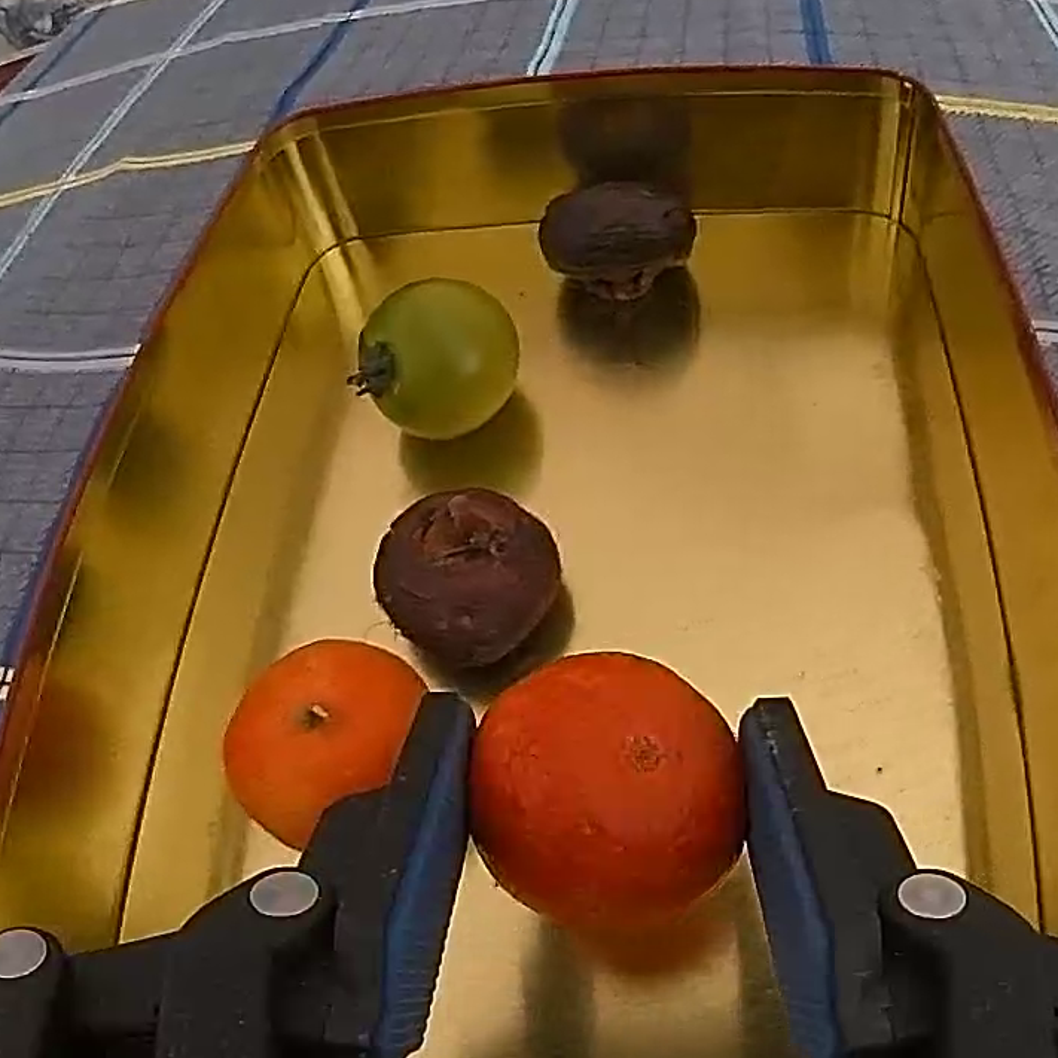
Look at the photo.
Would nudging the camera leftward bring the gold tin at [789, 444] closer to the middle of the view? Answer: No
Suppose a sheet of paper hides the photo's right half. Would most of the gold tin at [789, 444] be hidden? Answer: Yes
